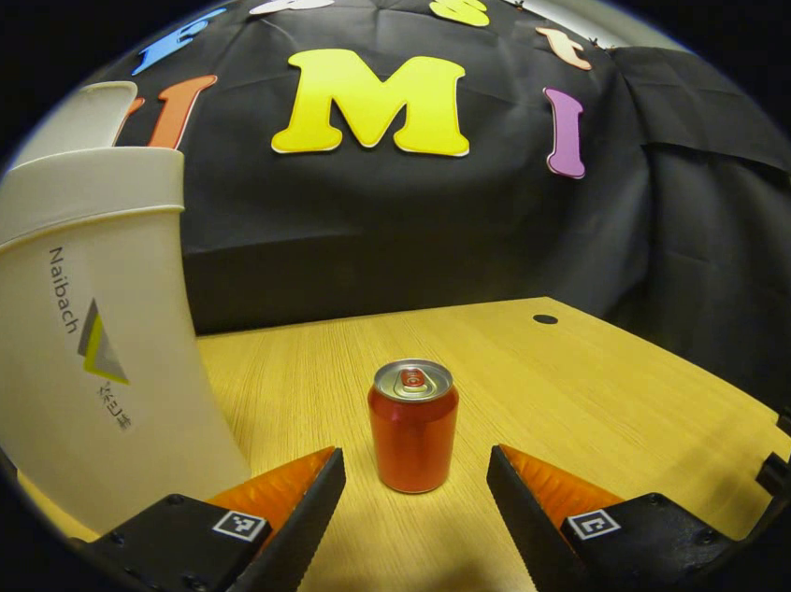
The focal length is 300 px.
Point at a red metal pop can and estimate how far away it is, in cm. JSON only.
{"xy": [412, 393], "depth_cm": 17.5}
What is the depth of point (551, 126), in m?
0.453
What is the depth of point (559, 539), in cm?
6.3
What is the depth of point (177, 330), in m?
0.141
